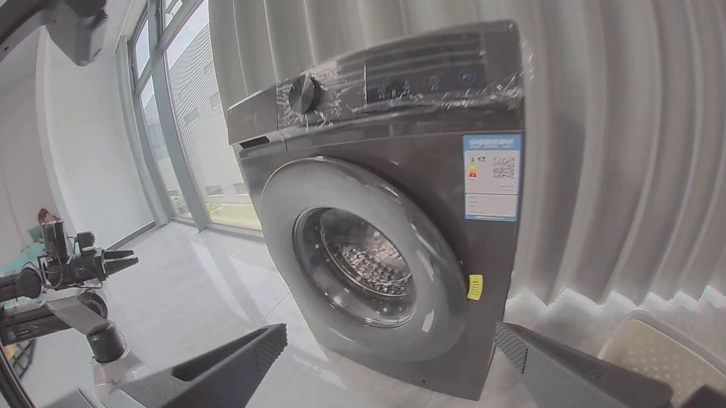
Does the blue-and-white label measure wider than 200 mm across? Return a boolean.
false

